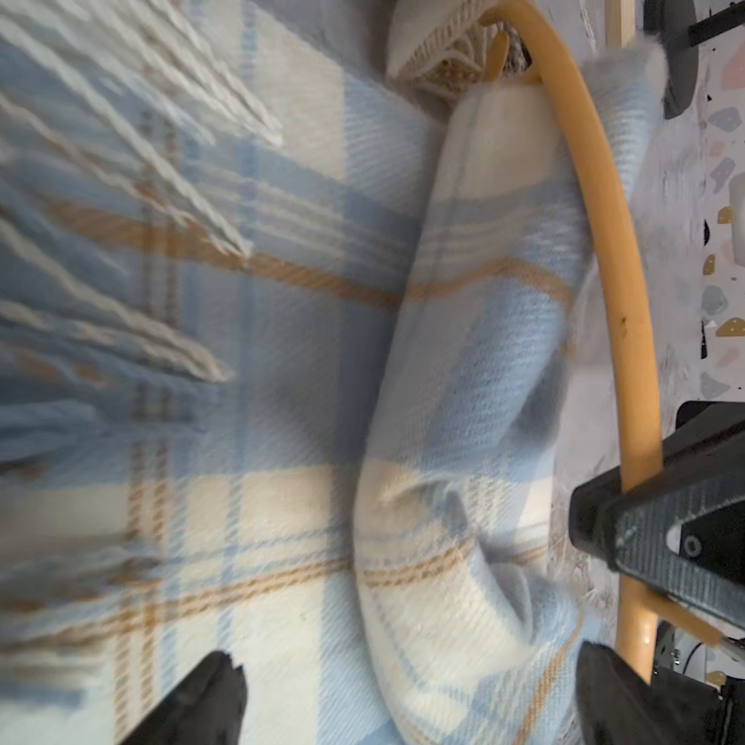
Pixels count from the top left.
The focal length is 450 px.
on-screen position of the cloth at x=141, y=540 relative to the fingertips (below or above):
above
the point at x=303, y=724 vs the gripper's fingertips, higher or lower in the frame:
lower
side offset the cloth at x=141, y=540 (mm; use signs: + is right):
-69
